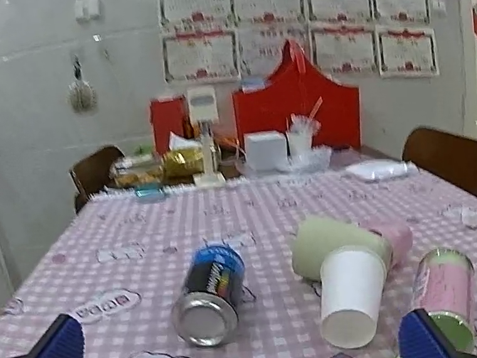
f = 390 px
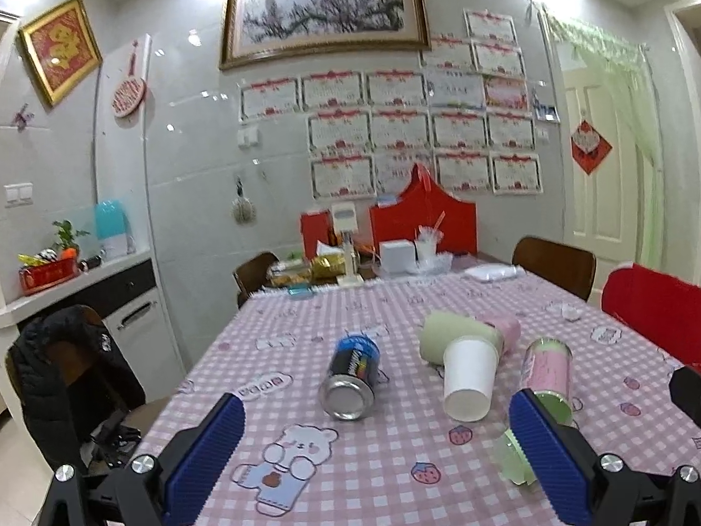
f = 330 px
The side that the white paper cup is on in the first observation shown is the right.
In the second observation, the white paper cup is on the right.
